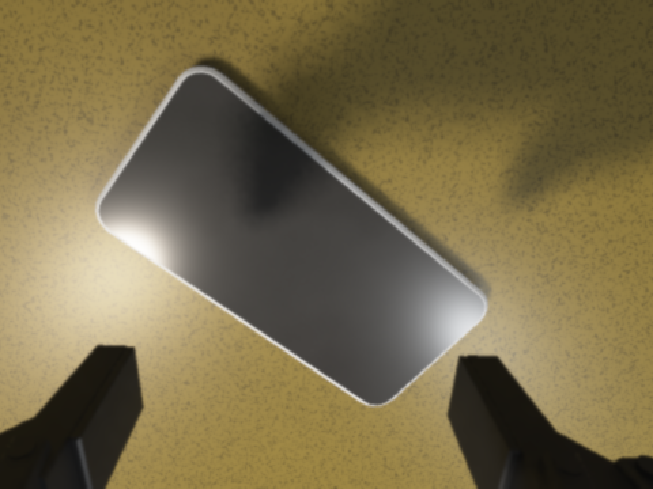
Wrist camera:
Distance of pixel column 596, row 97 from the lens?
17.1cm.

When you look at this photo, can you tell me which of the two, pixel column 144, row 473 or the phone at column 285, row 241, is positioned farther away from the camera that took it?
Pixel column 144, row 473.

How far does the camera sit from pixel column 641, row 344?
21.5cm.

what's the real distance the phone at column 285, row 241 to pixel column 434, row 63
8.7cm.

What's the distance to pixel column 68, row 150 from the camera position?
16.0cm.

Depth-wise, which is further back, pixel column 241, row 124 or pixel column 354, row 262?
Pixel column 354, row 262.

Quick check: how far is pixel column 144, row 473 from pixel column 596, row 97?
27.3cm.

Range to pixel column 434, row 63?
16.1cm.

